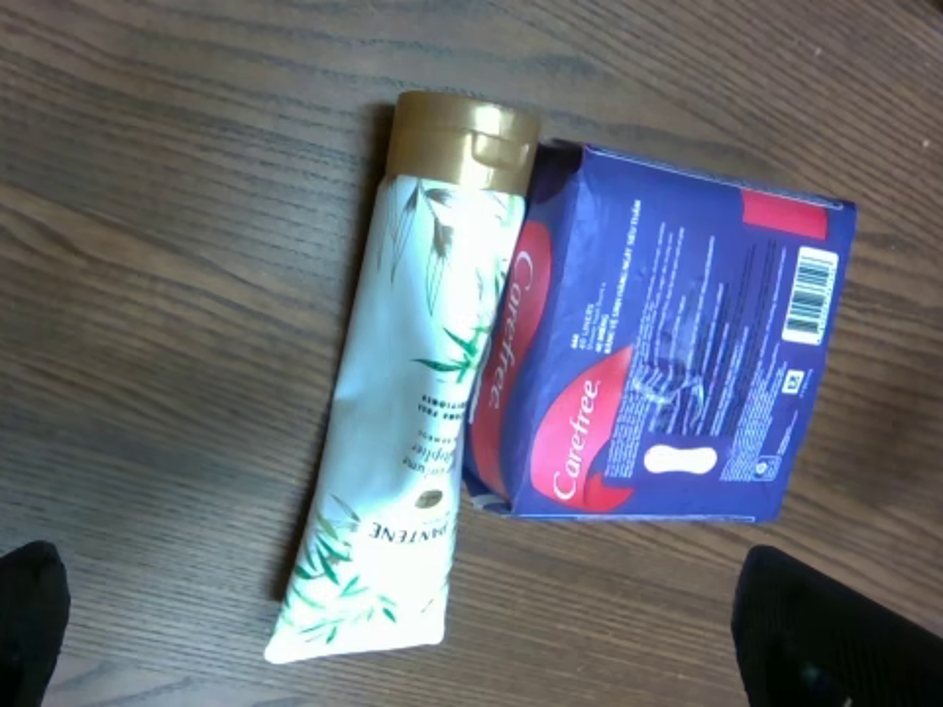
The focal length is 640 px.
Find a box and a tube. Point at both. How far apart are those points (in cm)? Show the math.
Box: at (639, 411), depth ≈ 21.0 cm
Tube: at (370, 582), depth ≈ 22.8 cm
Difference in the image plane ≈ 10.9 cm
Depth difference = 22.8 − 21.0 = 1.8 cm
Total distance = √(difference in the image plane² + depth difference²) = √(10.9² + 1.8²) = 11.0 cm
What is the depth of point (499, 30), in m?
0.231
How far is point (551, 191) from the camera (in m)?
0.197
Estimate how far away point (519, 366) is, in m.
0.205
